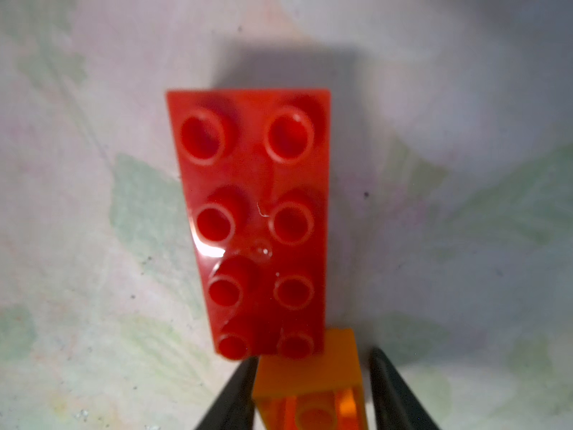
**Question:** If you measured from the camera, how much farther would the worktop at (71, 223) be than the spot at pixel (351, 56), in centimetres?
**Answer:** 2.4 cm

